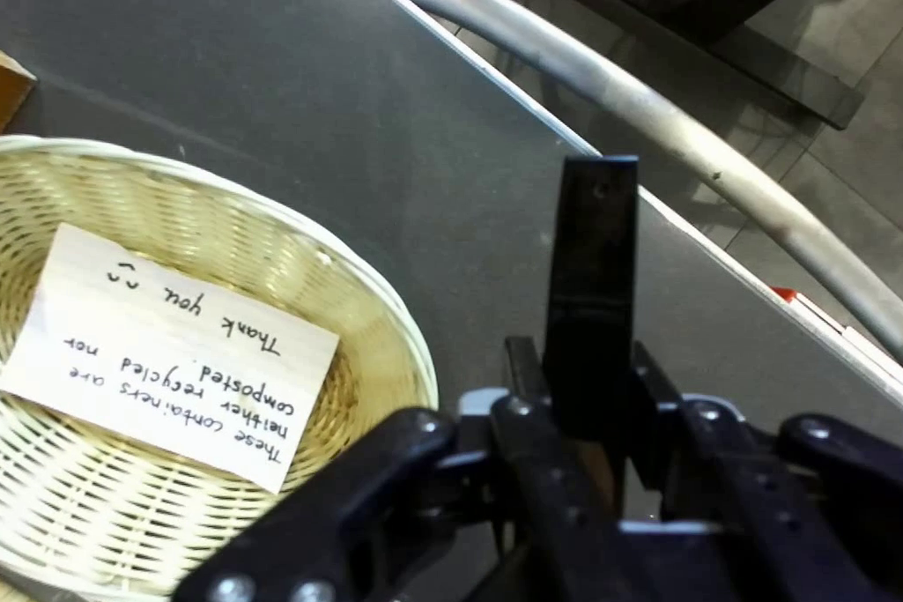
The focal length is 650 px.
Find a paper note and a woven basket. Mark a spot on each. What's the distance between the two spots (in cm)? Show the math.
Paper note: at (174, 362), depth ≈ 28.2 cm
Woven basket: at (92, 509), depth ≈ 26.6 cm
Offset in the image plane ≈ 6.5 cm
Depth offset = 28.2 − 26.6 = 1.6 cm
Distance = √(offset in the image plane² + depth offset²) = √(6.5² + 1.6²) = 6.7 cm
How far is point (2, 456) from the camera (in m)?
0.264
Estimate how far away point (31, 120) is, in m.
0.281
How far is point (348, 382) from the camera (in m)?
0.293
